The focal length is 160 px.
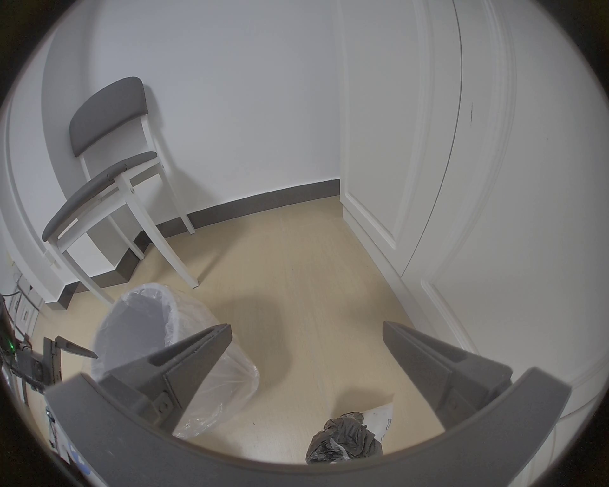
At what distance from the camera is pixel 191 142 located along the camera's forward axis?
525mm

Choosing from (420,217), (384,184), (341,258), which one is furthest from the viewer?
(341,258)

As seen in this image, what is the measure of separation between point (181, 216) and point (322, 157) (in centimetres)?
73.7

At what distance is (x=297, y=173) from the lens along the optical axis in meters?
0.752

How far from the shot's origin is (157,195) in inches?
23.63

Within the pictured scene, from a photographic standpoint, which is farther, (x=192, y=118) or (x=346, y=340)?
(x=192, y=118)

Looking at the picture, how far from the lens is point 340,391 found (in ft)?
0.899

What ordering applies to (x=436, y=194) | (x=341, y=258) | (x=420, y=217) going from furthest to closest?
1. (x=341, y=258)
2. (x=420, y=217)
3. (x=436, y=194)

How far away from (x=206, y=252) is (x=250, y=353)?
1.531ft

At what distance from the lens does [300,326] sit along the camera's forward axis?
39.5cm

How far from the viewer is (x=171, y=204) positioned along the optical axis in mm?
648

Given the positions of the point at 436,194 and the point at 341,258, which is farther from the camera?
the point at 341,258

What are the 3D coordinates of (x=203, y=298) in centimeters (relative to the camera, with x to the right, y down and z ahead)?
(-33.1, 17.4, 47.0)

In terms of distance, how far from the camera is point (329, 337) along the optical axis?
1.206 ft

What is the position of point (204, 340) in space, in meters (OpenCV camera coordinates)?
(-0.048, 0.046, 0.064)

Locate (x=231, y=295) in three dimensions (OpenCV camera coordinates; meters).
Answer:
(-0.227, 0.159, 0.475)

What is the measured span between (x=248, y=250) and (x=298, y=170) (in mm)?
441

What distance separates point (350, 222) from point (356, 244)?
10.5cm

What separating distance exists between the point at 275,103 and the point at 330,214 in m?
0.531

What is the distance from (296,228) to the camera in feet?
2.272

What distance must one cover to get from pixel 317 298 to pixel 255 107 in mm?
729

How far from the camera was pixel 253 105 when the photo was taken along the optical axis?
1.655ft

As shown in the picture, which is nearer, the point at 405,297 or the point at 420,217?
the point at 420,217
